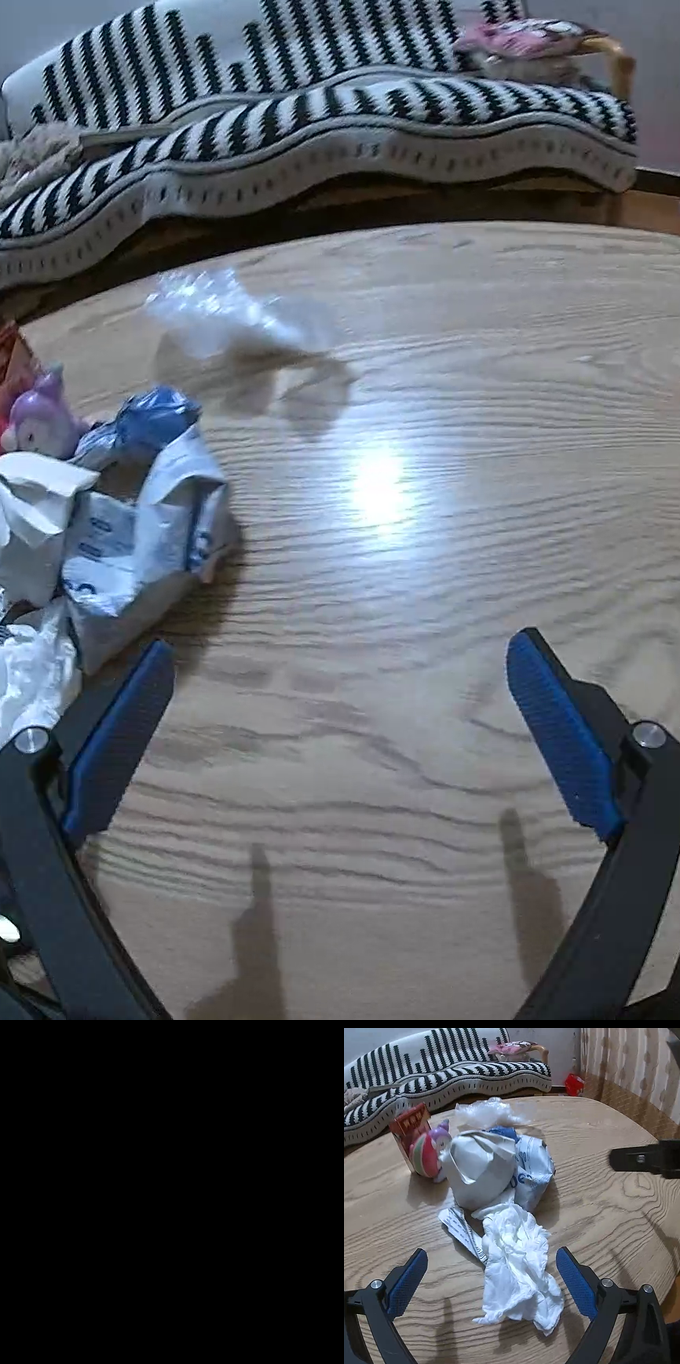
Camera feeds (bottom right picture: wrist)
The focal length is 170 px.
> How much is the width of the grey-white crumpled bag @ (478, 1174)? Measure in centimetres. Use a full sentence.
The real-world width of the grey-white crumpled bag @ (478, 1174) is close to 7.3cm.
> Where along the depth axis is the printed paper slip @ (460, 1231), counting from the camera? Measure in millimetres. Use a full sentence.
Along the camera's viewing axis, the printed paper slip @ (460, 1231) is 152mm out.
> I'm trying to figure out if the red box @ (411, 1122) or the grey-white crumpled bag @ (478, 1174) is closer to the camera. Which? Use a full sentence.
When the red box @ (411, 1122) and the grey-white crumpled bag @ (478, 1174) are compared by distance to the camera, the closer is the grey-white crumpled bag.
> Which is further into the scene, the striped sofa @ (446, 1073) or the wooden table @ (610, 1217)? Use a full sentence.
Of the two, the striped sofa @ (446, 1073) and the wooden table @ (610, 1217), the farther is the striped sofa.
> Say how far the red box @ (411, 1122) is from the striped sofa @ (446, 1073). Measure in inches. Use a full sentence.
From the red box @ (411, 1122) to the striped sofa @ (446, 1073) it is 35.1in.
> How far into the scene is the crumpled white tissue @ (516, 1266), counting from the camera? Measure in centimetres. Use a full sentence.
The crumpled white tissue @ (516, 1266) has a depth from the camera of 10.4cm.
